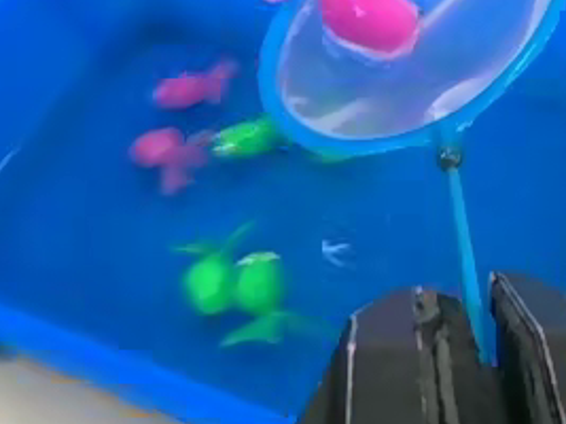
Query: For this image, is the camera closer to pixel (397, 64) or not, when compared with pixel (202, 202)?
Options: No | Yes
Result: Yes
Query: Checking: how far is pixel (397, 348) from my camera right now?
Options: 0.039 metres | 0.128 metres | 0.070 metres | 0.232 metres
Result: 0.070 metres
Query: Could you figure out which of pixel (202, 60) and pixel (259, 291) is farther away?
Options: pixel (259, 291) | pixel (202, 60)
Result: pixel (202, 60)
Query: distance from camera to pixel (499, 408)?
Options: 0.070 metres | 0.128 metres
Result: 0.070 metres
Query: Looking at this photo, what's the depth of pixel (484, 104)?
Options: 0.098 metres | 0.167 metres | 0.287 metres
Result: 0.167 metres
